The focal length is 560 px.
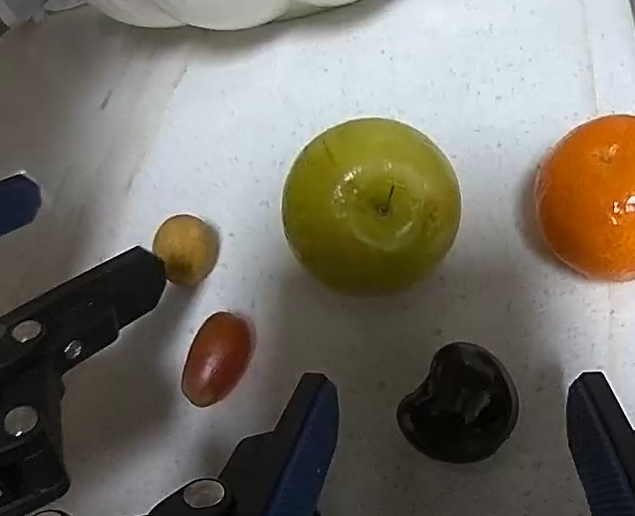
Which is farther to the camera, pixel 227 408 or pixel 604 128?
pixel 227 408

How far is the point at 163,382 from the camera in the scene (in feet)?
0.597

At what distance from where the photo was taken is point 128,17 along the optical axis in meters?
0.234

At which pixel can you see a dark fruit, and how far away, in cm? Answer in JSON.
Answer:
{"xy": [458, 414], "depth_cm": 12.3}

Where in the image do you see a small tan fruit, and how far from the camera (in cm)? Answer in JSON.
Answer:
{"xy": [186, 249], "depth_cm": 18.3}

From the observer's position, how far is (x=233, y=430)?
0.540 ft

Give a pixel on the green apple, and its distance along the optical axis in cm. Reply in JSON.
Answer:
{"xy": [371, 204], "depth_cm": 13.5}

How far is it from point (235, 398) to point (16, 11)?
355 millimetres

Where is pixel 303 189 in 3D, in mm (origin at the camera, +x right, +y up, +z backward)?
(-4, 17, -142)

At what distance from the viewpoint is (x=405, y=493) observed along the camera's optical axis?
5.42 inches

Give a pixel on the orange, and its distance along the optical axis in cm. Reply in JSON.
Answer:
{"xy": [619, 197], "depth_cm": 11.8}

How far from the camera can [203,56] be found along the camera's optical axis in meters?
0.263

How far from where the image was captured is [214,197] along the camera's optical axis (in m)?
0.212

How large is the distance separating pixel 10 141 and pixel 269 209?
0.210m

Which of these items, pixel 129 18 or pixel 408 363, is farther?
pixel 129 18

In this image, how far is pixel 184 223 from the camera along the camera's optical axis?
18.6 centimetres

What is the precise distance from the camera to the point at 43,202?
0.257 metres

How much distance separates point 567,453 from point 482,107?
12.1cm

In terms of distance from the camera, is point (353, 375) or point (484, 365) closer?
point (484, 365)

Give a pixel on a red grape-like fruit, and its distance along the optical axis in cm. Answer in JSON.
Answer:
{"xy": [218, 358], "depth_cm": 16.4}

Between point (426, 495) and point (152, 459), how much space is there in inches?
3.50

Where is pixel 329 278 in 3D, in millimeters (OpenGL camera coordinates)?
(3, -5, -146)
